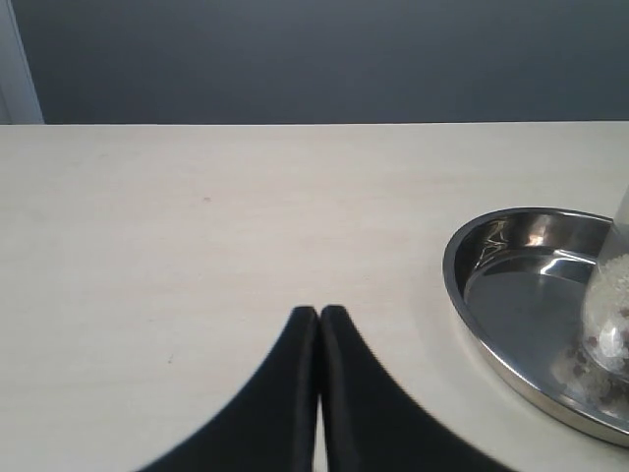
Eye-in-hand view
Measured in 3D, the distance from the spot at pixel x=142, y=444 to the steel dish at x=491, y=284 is 27.2 cm.
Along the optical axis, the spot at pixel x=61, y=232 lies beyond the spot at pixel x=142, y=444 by 16.1 cm.
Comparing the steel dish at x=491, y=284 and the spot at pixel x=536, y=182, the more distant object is the spot at pixel x=536, y=182.
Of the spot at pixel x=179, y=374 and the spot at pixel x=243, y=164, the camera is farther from the spot at pixel x=243, y=164.
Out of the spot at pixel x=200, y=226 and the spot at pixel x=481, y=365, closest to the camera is the spot at pixel x=481, y=365.
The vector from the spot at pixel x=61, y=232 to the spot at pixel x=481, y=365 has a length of 35.5 cm.
